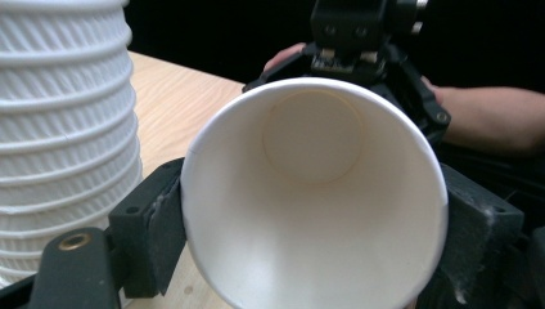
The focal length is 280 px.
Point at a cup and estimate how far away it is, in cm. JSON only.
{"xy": [315, 213], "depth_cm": 11.9}
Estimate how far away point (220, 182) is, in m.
0.095
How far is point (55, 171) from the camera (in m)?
0.107
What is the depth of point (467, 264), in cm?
6.6
